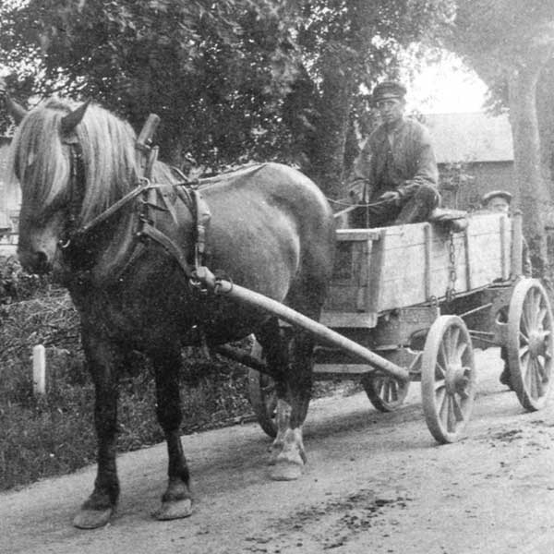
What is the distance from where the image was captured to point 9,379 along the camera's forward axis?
818cm

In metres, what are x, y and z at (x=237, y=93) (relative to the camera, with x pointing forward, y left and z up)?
(10.70, 0.45, 2.09)

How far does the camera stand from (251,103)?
427 inches

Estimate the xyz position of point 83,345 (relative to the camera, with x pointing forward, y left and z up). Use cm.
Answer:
(497, 103, -36)

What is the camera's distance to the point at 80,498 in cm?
550

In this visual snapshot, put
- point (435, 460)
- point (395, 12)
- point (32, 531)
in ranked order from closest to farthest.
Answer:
point (32, 531)
point (435, 460)
point (395, 12)

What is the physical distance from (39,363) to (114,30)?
3302 millimetres

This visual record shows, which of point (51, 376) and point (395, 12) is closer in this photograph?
point (51, 376)

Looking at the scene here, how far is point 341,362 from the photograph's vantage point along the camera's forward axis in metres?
6.80

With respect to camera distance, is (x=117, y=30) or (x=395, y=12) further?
(x=395, y=12)

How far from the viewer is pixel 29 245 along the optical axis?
4301 millimetres

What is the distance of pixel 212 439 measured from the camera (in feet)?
23.1

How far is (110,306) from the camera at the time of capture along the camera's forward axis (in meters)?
4.80

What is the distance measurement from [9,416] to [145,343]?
2.74 metres

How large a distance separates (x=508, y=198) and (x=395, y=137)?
191 cm

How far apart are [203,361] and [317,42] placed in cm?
456

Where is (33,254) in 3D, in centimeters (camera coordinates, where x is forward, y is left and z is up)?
(430, 111, 10)

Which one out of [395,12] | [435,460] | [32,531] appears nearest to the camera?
[32,531]

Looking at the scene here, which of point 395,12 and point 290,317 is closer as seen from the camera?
point 290,317

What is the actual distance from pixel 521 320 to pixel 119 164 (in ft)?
13.0

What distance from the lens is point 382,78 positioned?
40.3 ft

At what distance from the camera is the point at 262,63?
994 cm

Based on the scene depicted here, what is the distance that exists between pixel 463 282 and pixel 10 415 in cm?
368
